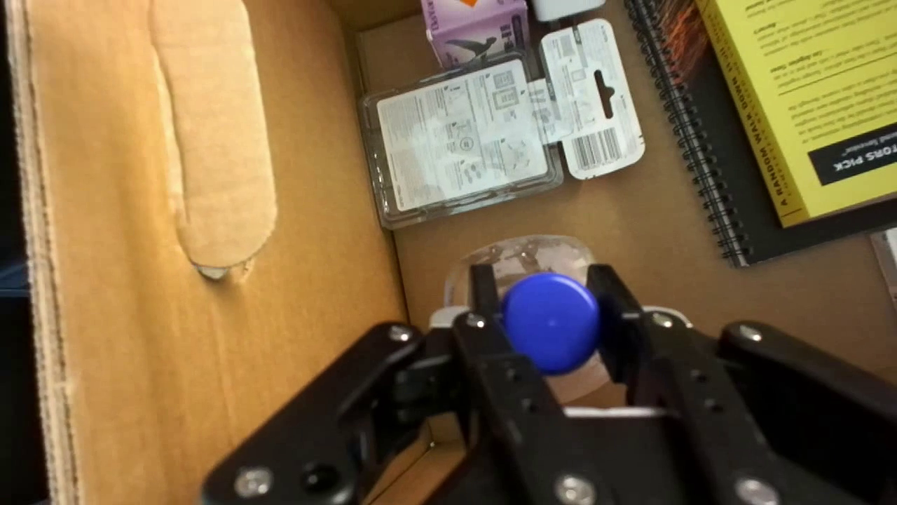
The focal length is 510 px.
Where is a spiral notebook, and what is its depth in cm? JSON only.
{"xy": [743, 231], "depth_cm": 30.8}
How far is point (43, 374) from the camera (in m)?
0.113
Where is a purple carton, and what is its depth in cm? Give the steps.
Location: (477, 31)
Endpoints: (427, 34), (528, 34)
Size in pixels = 528 - 427 = 101 px
Real size ~ 6.6 cm
Depth = focal length * real size / size in pixels = 510 * 6.6 / 101 = 33.3 cm
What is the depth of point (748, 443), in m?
0.078
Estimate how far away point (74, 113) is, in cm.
13.3
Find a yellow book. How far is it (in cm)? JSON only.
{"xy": [833, 98], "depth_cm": 27.8}
